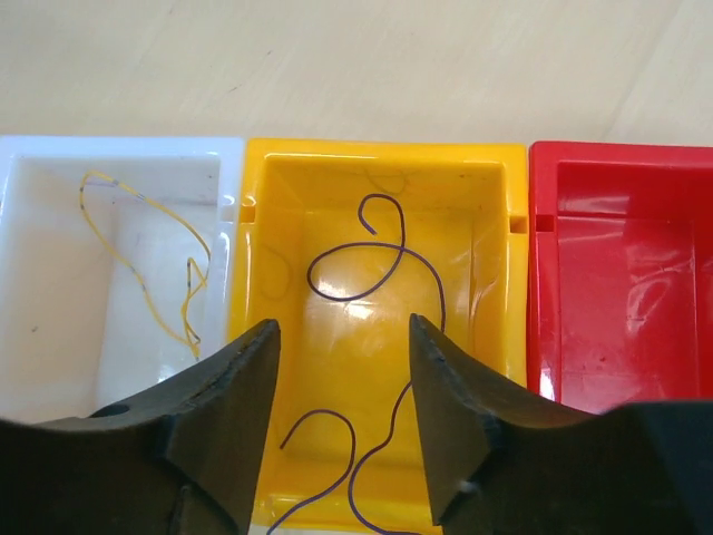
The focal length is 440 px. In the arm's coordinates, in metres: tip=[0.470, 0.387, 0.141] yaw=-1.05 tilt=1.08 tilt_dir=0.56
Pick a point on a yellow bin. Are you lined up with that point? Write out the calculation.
Yellow bin: pixel (461, 194)
Going straight down, the gripper lands at: (365, 342)
Error right in the image ≈ 0.051 m
Error up in the image ≈ 0.070 m
Image right, in the arm's axes = (cos(yaw), sin(yaw)) = (cos(-1.05), sin(-1.05)) = (0.498, -0.867)
Image up, in the arm's axes = (-sin(yaw), cos(yaw)) = (0.867, 0.498)
Move = error right · image right + error up · image up = 0.051 · (0.498, -0.867) + 0.070 · (0.867, 0.498) = (0.086, -0.009) m
Goal = tip + move = (0.470, 0.387) + (0.086, -0.009) = (0.556, 0.378) m
Length of the move = √(0.086² + (-0.009)²) = 0.086 m
Lined up (within 0.02 m)? 0.086 ≥ 0.02, so no
